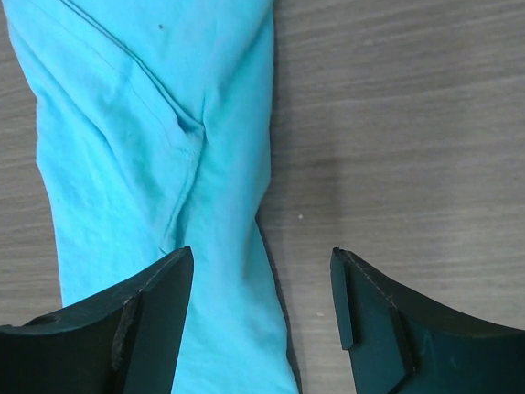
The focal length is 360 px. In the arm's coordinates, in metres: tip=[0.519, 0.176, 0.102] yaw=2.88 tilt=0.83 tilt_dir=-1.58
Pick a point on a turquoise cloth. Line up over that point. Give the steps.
Turquoise cloth: at (152, 85)
Spot straight below the gripper: (296, 233)
Error right in the image ≈ -0.082 m
Error up in the image ≈ 0.088 m
Image right, in the arm's axes = (cos(yaw), sin(yaw)) = (cos(2.88), sin(2.88)) = (-0.966, 0.259)
Image up, in the arm's axes = (-sin(yaw), cos(yaw)) = (-0.259, -0.966)
Move = error right · image right + error up · image up = -0.082 · (-0.966, 0.259) + 0.088 · (-0.259, -0.966) = (0.056, -0.106) m
Target = tip + move = (0.519, 0.176) + (0.056, -0.106) = (0.575, 0.070) m
Length of the move = √(0.056² + (-0.106)²) = 0.120 m
Already lined up (within 0.02 m)? 0.120 ≥ 0.02, so no
